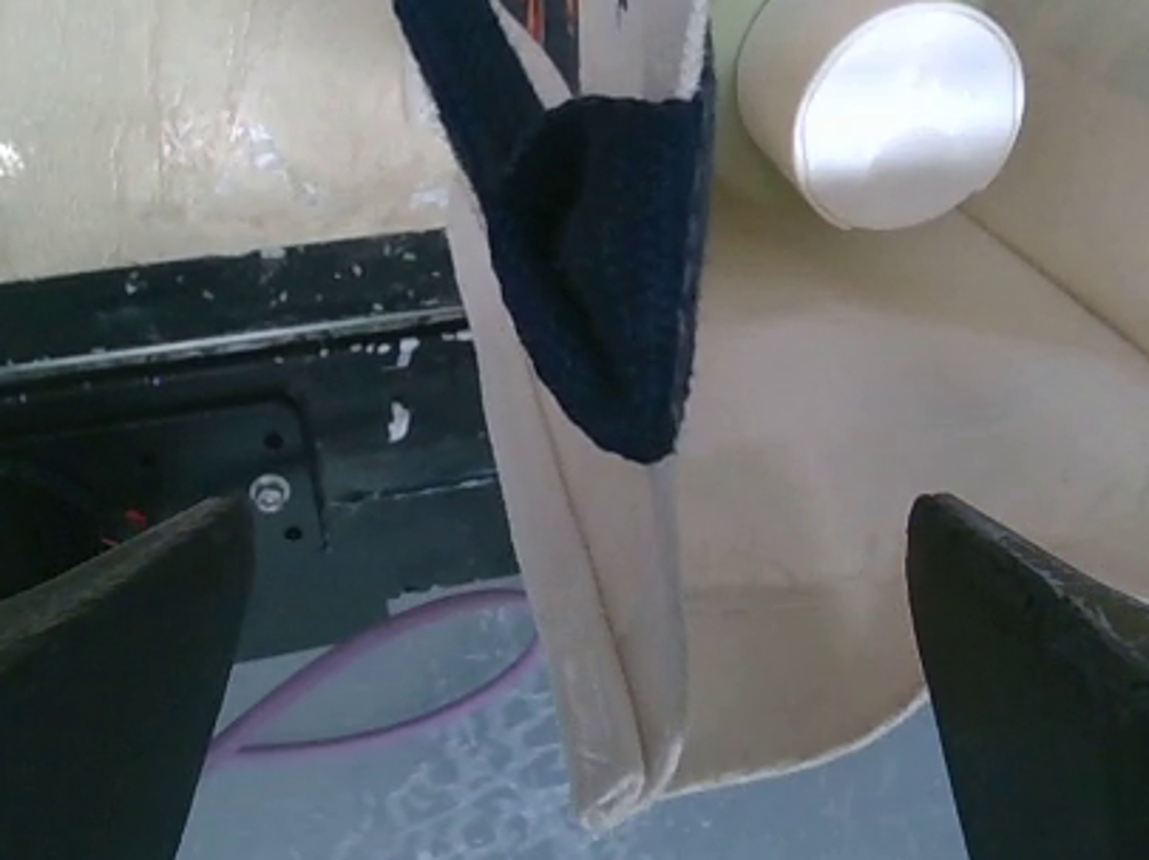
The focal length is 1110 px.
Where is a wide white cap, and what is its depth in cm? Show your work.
Location: (880, 89)
Endpoints: (790, 179), (963, 7)
Apparent span = √((963 - 790)² + (179 - 7)²) = 244 px
Actual span ≈ 4.3 cm
Depth = focal length · actual span / apparent span = 1110 · 4.3 / 244 = 19.6 cm
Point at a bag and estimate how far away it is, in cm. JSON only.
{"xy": [994, 353], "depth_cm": 21.6}
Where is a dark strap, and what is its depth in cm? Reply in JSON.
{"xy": [597, 183], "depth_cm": 9.9}
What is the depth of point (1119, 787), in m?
0.085
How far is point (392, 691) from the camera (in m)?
0.446
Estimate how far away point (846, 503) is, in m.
0.182
